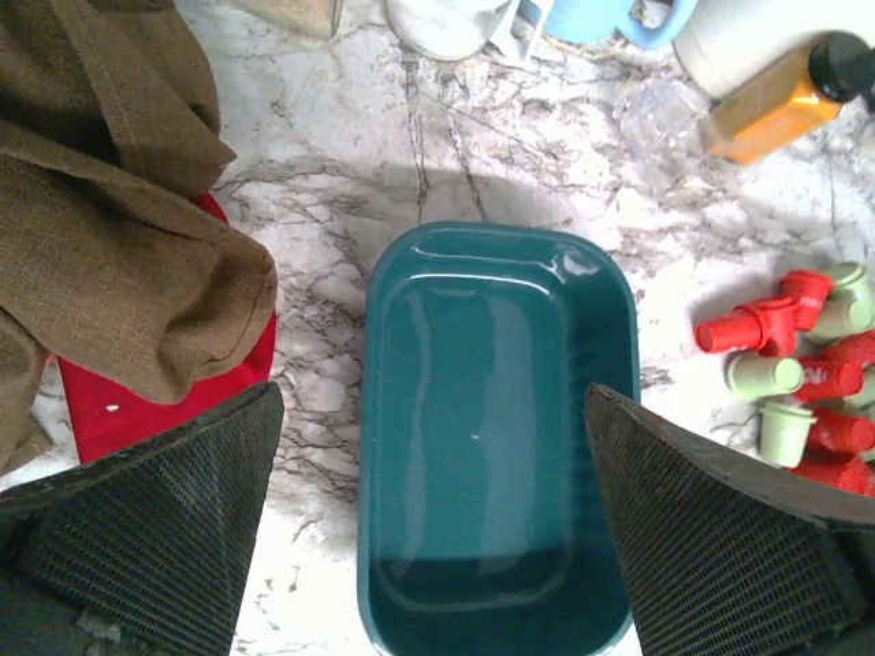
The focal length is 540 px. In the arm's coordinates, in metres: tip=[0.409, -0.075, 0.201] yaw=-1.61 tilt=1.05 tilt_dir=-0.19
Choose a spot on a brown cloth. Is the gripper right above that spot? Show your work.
Brown cloth: pixel (126, 280)
Going straight down, the gripper lands at: (359, 402)
Offset right in the image ≈ -0.105 m
Offset up in the image ≈ 0.051 m
Image right, in the arm's axes = (cos(yaw), sin(yaw)) = (cos(-1.61), sin(-1.61)) = (-0.039, -0.999)
Image up, in the arm's axes = (-sin(yaw), cos(yaw)) = (0.999, -0.039)
Move = offset right × image right + offset up × image up = -0.105 × (-0.039, -0.999) + 0.051 × (0.999, -0.039) = (0.055, 0.103) m
New position = tip + move = (0.409, -0.075) + (0.055, 0.103) = (0.464, 0.028) m
Length of the move = √(0.055² + 0.103²) = 0.117 m
Lined up (within 0.02 m)? 0.117 ≥ 0.02, so no
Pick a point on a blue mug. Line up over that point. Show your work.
Blue mug: pixel (579, 21)
Going straight down, the gripper lands at: (359, 402)
Offset right in the image ≈ 0.156 m
Offset up in the image ≈ 0.275 m
Image right, in the arm's axes = (cos(yaw), sin(yaw)) = (cos(-1.61), sin(-1.61)) = (-0.039, -0.999)
Image up, in the arm's axes = (-sin(yaw), cos(yaw)) = (0.999, -0.039)
Move = offset right × image right + offset up × image up = 0.156 × (-0.039, -0.999) + 0.275 × (0.999, -0.039) = (0.269, -0.167) m
New position = tip + move = (0.409, -0.075) + (0.269, -0.167) = (0.678, -0.242) m
Length of the move = √(0.269² + (-0.167)²) = 0.317 m
Already lined up (within 0.02 m)? 0.317 ≥ 0.02, so no
